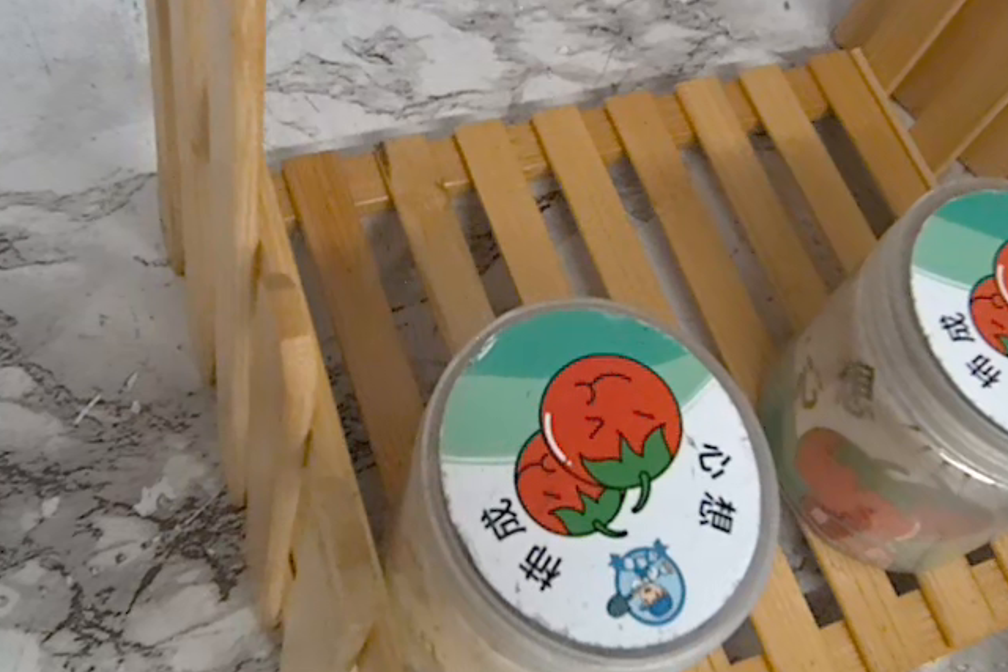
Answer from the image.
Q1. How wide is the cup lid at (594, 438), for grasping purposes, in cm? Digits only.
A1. 7.7

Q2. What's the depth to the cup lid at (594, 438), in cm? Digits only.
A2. 24.0

